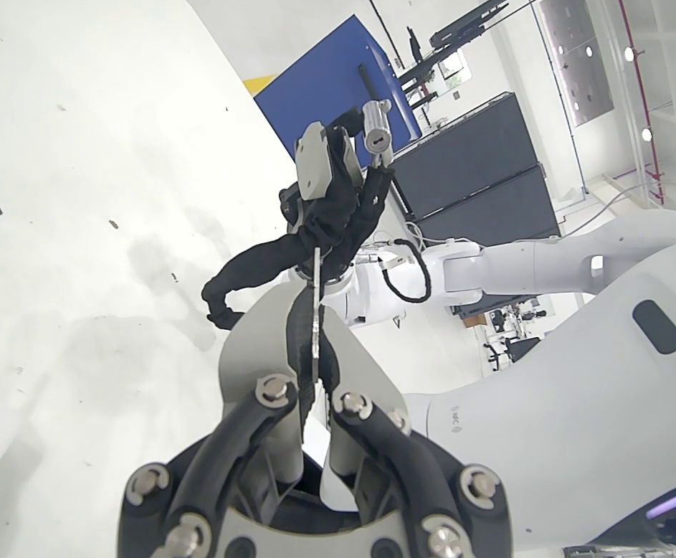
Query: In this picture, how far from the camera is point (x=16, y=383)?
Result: 8.7 in.
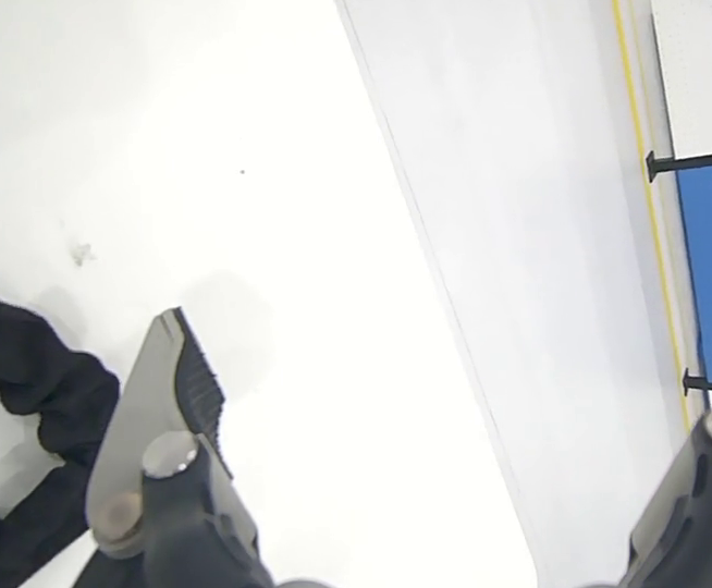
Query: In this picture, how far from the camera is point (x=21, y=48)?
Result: 8.2 in.
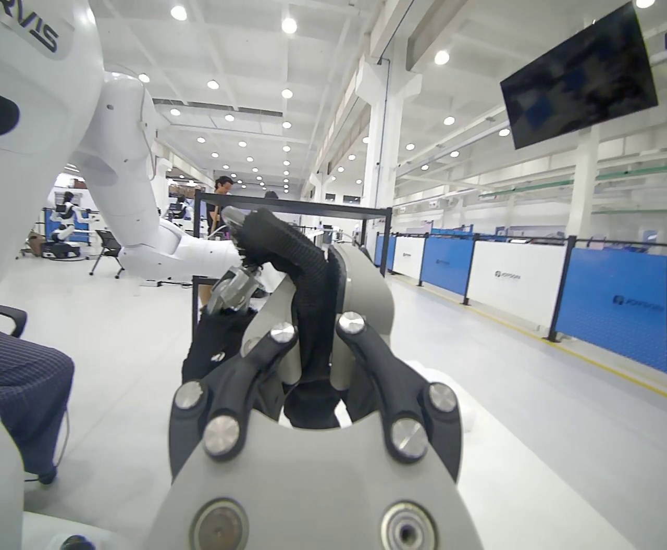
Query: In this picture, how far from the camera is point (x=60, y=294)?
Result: 106.0 in.
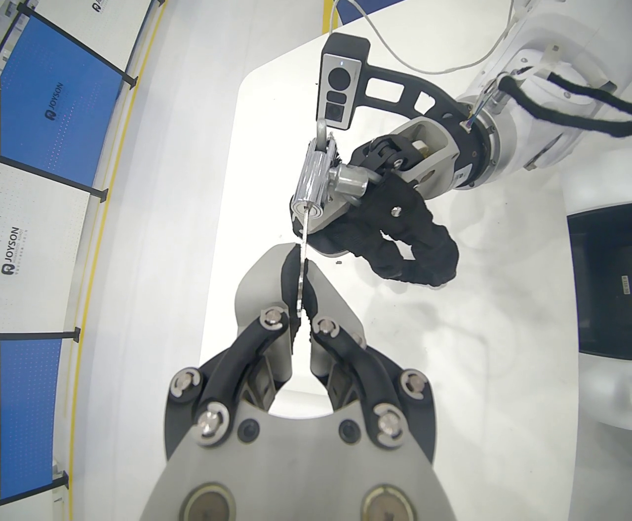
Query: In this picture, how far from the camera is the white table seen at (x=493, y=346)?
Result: 10.9 in.
